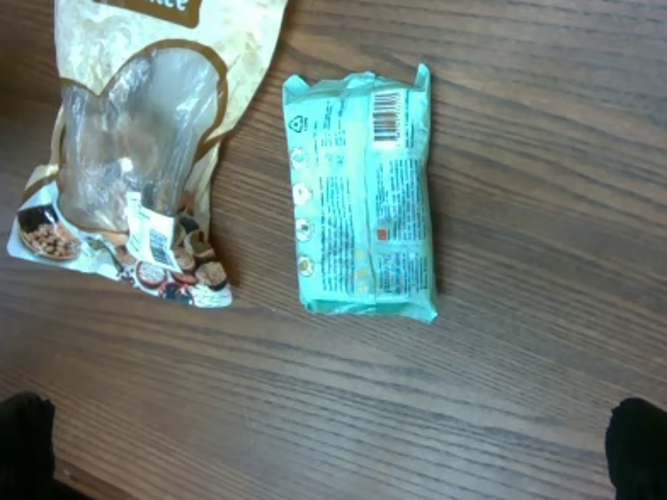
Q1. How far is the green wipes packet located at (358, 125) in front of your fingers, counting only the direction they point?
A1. Something like 19.6 cm.

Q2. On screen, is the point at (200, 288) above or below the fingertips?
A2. In the photo, the point at (200, 288) is above the fingertips.

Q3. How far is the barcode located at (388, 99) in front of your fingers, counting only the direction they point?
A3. Something like 19.7 cm.

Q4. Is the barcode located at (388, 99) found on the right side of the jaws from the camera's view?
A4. yep

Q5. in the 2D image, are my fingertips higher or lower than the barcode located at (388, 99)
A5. In the 2D image, the fingertips appear lower than the barcode located at (388, 99).

